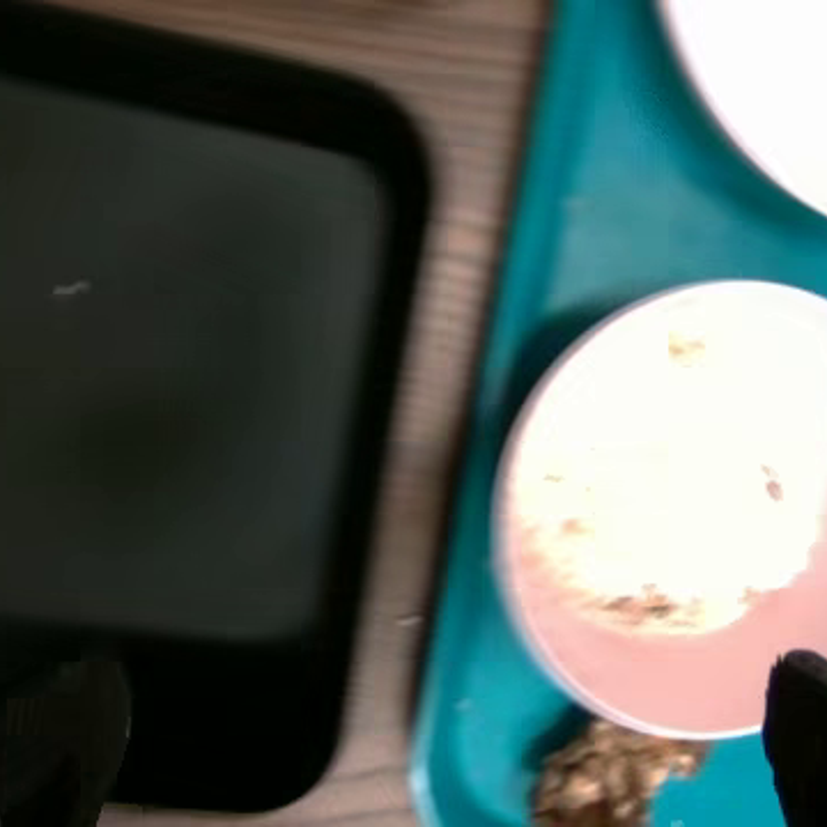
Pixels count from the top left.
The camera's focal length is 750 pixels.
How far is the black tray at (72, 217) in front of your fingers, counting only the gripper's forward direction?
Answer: Along where the gripper points, the separation between its tips and the black tray at (72, 217) is 5.3 inches.
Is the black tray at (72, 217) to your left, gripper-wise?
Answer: yes
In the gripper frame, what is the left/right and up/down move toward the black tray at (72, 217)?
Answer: The in-plane displacement from the gripper axis to the black tray at (72, 217) amounts to 4.0 inches to the left and 1.3 inches up.
